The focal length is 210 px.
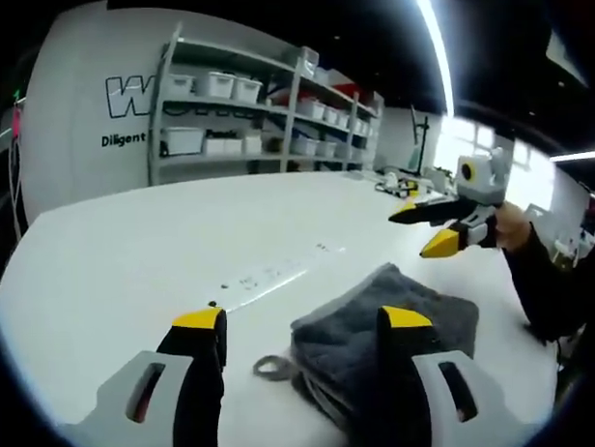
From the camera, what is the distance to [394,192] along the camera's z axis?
971mm

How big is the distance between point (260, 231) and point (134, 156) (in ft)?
7.07

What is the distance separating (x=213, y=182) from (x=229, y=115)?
2041 mm

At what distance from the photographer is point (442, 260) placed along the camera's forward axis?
38.1 centimetres

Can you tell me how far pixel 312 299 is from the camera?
247 mm

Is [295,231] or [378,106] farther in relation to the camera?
[378,106]

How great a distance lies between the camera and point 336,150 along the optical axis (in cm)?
365.1

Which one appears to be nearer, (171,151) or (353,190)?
(353,190)

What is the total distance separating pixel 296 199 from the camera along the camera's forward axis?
24.80 inches

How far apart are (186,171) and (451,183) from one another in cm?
434.2

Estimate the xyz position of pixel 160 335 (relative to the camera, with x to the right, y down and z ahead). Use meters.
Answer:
(-0.139, 0.114, 0.151)

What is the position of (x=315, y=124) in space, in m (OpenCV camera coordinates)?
(0.311, -1.732, 3.288)

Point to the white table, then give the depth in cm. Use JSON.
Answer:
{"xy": [180, 241], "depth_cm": 31.8}

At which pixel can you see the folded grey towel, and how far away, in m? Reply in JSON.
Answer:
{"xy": [344, 330], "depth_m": 0.140}

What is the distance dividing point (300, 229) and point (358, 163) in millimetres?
4451

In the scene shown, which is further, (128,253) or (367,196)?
(367,196)

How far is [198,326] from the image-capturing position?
0.269 feet

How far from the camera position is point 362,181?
1.18m

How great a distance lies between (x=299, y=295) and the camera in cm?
25.2
